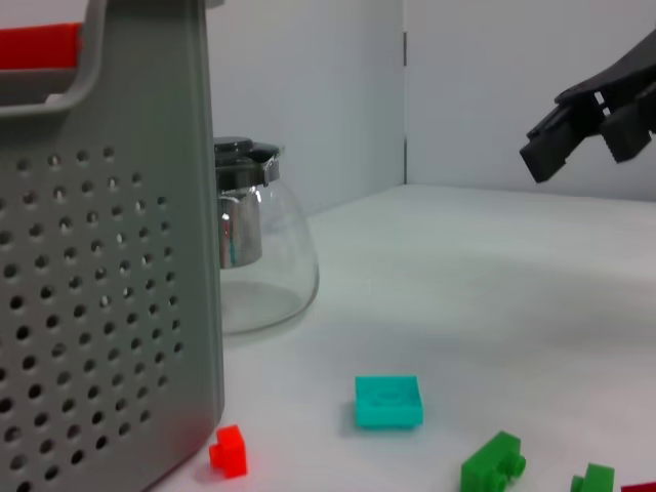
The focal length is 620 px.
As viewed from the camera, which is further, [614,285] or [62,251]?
[614,285]

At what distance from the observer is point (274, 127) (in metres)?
0.658

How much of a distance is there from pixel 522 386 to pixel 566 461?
6.6 cm

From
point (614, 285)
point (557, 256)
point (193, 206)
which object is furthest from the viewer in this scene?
point (557, 256)

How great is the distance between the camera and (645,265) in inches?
20.12

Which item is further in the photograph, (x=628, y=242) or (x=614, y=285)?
(x=628, y=242)

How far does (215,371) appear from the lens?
0.925ft

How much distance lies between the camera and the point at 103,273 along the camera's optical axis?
0.220 meters

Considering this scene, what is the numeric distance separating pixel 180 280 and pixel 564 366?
22.3 cm

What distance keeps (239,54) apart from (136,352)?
1.418 feet

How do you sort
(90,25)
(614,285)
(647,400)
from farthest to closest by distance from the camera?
1. (614,285)
2. (647,400)
3. (90,25)

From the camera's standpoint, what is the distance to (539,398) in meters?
0.321

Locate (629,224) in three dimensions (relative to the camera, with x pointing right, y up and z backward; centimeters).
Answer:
(30.9, 2.5, -63.3)

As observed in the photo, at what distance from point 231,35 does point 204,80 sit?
0.368m

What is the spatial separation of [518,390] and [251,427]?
5.49 inches

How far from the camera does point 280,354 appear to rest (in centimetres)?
38.4

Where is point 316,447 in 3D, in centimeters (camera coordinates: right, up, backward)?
(-0.3, -9.1, -28.7)

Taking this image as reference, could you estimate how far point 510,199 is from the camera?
775mm

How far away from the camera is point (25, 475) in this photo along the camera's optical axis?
0.204m

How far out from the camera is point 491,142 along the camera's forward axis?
32.35 inches

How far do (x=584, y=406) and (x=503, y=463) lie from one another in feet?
0.275

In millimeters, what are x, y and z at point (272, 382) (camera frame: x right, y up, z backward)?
(-28, -75, -349)

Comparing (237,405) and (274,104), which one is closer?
(237,405)
